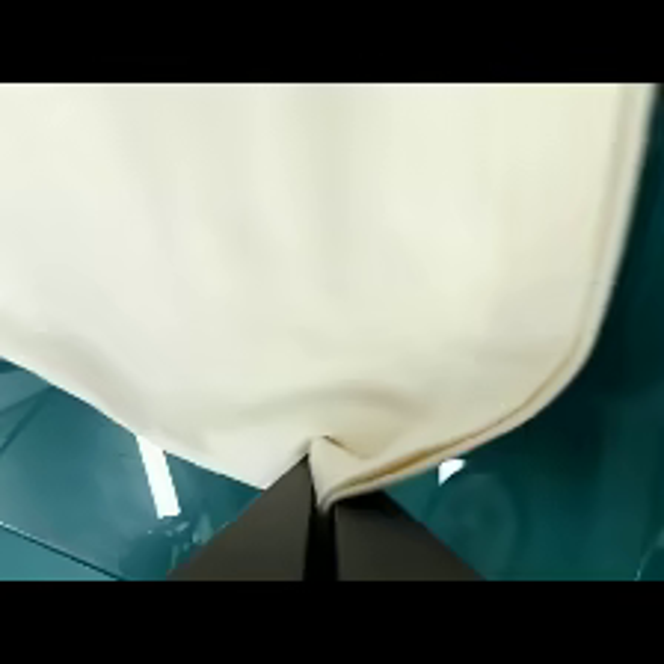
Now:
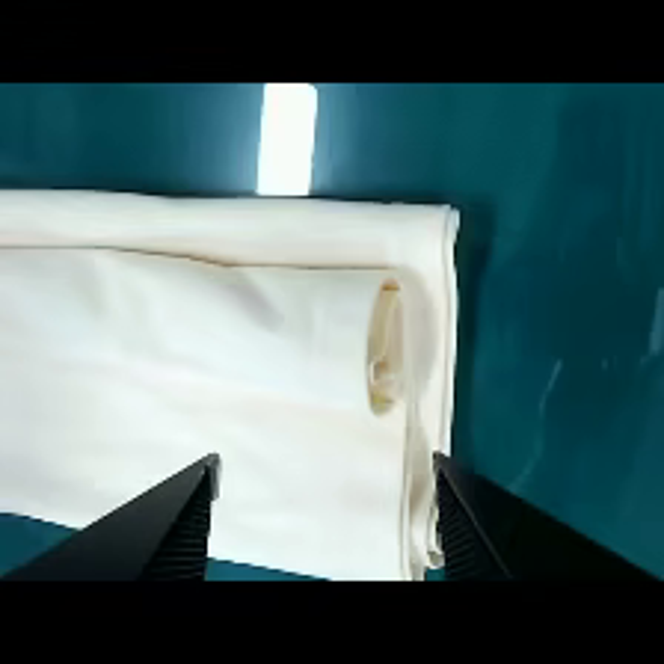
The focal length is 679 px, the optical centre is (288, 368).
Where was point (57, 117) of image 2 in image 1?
out of view
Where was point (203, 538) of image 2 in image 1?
on the gripper
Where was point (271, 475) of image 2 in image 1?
out of view
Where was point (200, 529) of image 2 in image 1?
on the gripper
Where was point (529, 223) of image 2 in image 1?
out of view
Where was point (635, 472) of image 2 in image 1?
out of view
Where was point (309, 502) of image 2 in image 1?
out of view
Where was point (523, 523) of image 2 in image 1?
on the gripper
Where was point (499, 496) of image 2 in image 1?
on the gripper
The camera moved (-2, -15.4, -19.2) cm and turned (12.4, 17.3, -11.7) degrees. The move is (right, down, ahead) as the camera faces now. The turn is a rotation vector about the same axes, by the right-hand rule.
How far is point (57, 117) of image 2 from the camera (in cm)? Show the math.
Same point in image 1: out of view, so can't triangulate
Depth ≈ 28.5 cm
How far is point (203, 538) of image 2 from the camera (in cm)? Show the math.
Same point in image 1: it moves with the camera, so can't triangulate
Depth ≈ 15.1 cm
